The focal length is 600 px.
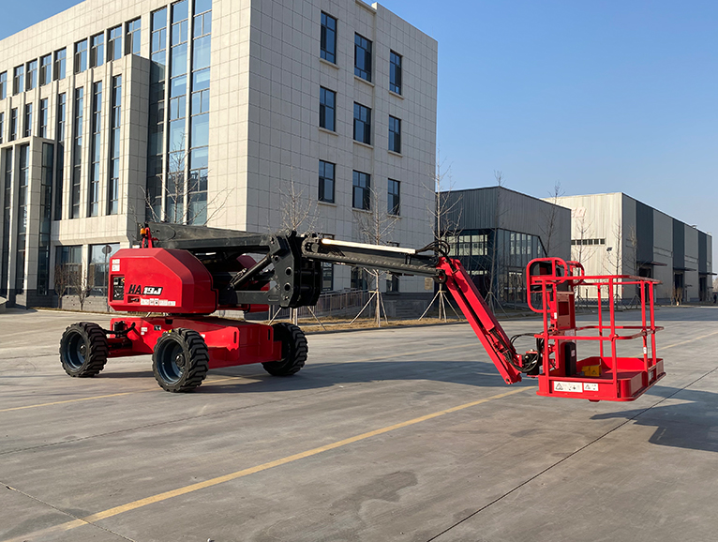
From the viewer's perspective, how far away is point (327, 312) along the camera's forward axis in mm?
35250

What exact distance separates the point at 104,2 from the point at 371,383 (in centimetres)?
3870

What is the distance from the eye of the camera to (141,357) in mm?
16500

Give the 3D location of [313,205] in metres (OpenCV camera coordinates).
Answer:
(-2.66, -3.81, 35.25)

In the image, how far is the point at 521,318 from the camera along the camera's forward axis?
135 ft

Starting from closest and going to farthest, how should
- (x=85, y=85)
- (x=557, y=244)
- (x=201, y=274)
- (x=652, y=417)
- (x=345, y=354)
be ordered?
1. (x=652, y=417)
2. (x=201, y=274)
3. (x=345, y=354)
4. (x=85, y=85)
5. (x=557, y=244)

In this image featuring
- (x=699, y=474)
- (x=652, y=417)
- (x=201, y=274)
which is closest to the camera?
(x=699, y=474)

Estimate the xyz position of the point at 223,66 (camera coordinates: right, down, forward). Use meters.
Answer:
(-7.28, -11.01, 32.44)

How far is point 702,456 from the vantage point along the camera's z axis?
6.79 meters

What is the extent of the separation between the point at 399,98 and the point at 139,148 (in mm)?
17909

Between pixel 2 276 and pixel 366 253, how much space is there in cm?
4598

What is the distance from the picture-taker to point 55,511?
4.92m

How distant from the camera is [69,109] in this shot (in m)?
42.1

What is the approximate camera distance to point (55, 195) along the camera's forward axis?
43.4 metres

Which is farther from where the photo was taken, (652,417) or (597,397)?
(652,417)

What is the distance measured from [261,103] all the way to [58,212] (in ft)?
65.6

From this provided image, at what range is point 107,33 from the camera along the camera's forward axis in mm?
40062

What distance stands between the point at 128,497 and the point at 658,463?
5.37 metres

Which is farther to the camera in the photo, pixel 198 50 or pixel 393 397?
pixel 198 50

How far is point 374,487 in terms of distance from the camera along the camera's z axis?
5.60m

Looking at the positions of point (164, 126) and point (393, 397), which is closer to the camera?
point (393, 397)

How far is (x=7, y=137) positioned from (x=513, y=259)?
43.5 meters

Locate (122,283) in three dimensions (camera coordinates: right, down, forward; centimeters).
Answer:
(-471, 25, 1201)
